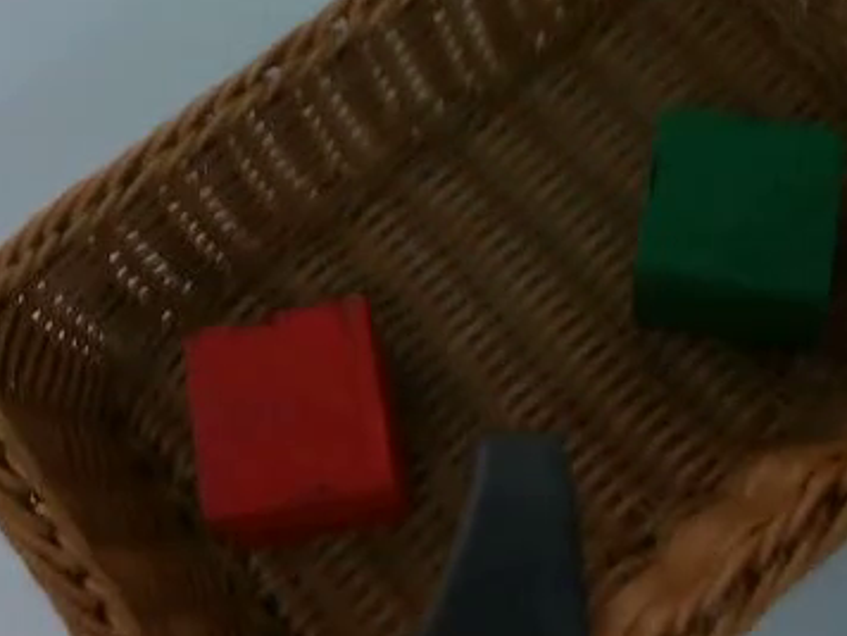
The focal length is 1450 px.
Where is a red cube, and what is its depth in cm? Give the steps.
Pixel: (291, 415)
Opposite edges: (269, 319), (312, 536)
Apparent size = √((312 − 269)² + (536 − 319)²) = 221 px
Real size ≈ 5.9 cm
Depth = focal length × real size ÷ apparent size = 1450 × 5.9 ÷ 221 = 38.7 cm
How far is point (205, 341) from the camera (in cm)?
37.6
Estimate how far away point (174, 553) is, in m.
0.391
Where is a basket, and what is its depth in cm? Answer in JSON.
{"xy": [362, 51], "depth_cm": 41.3}
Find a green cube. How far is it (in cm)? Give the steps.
Pixel: (736, 225)
Opposite edges: (725, 338), (753, 118)
Apparent size = √((753 − 725)² + (338 − 118)²) = 222 px
Real size ≈ 6.1 cm
Depth = focal length × real size ÷ apparent size = 1450 × 6.1 ÷ 222 = 39.8 cm
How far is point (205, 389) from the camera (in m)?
0.371
